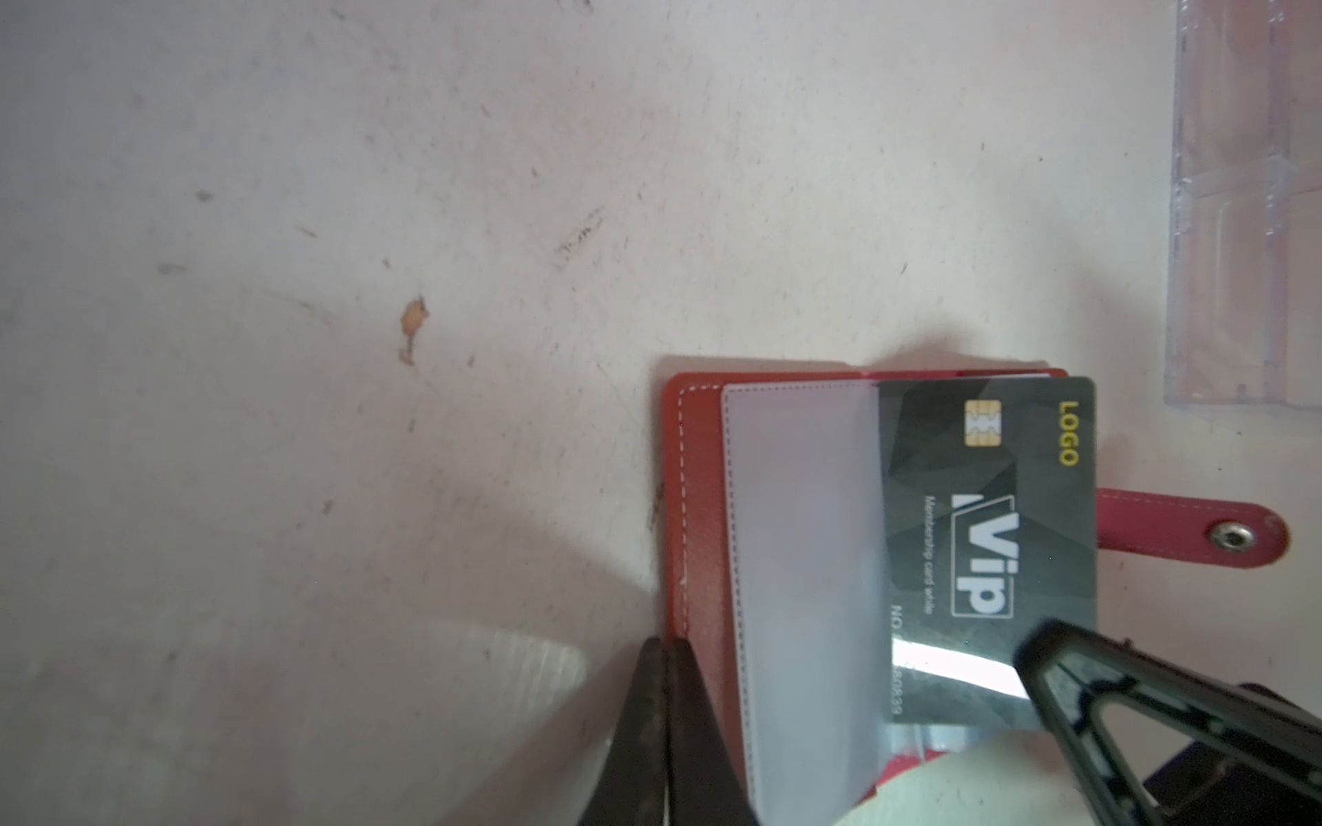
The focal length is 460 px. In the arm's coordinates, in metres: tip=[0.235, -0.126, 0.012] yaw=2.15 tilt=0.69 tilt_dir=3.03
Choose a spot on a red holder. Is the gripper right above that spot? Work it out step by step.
Red holder: at (704, 500)
Going straight down, the gripper lands at: (658, 661)
Gap right in the picture ~ 0.006 m
Gap up in the picture ~ 0.032 m
Picture right, in the arm's axes = (cos(yaw), sin(yaw)) = (cos(2.15), sin(2.15)) = (-0.547, 0.837)
Picture up, in the arm's axes = (-sin(yaw), cos(yaw)) = (-0.837, -0.547)
Move = gap right * picture right + gap up * picture up = 0.006 * (-0.547, 0.837) + 0.032 * (-0.837, -0.547) = (-0.030, -0.012) m
New position = tip + move = (0.235, -0.126) + (-0.030, -0.012) = (0.205, -0.138) m
Length of the move = sqrt((-0.030)**2 + (-0.012)**2) = 0.032 m
Lined up (within 0.02 m)? 0.032 >= 0.02, so no
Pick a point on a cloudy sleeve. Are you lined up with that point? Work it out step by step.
Cloudy sleeve: at (801, 572)
Going straight down, the gripper lands at: (658, 661)
Gap right in the picture ~ 0.030 m
Gap up in the picture ~ 0.016 m
Picture right, in the arm's axes = (cos(yaw), sin(yaw)) = (cos(2.15), sin(2.15)) = (-0.547, 0.837)
Picture up, in the arm's axes = (-sin(yaw), cos(yaw)) = (-0.837, -0.547)
Move = gap right * picture right + gap up * picture up = 0.030 * (-0.547, 0.837) + 0.016 * (-0.837, -0.547) = (-0.030, 0.016) m
New position = tip + move = (0.235, -0.126) + (-0.030, 0.016) = (0.205, -0.110) m
Length of the move = sqrt((-0.030)**2 + 0.016**2) = 0.034 m
Lined up (within 0.02 m)? 0.034 >= 0.02, so no
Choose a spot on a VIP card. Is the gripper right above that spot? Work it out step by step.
VIP card: at (1002, 500)
Going straight down, the gripper lands at: (658, 661)
Gap right in the picture ~ 0.087 m
Gap up in the picture ~ 0.028 m
Picture right, in the arm's axes = (cos(yaw), sin(yaw)) = (cos(2.15), sin(2.15)) = (-0.547, 0.837)
Picture up, in the arm's axes = (-sin(yaw), cos(yaw)) = (-0.837, -0.547)
Move = gap right * picture right + gap up * picture up = 0.087 * (-0.547, 0.837) + 0.028 * (-0.837, -0.547) = (-0.071, 0.058) m
New position = tip + move = (0.235, -0.126) + (-0.071, 0.058) = (0.164, -0.068) m
Length of the move = sqrt((-0.071)**2 + 0.058**2) = 0.092 m
Lined up (within 0.02 m)? 0.092 >= 0.02, so no
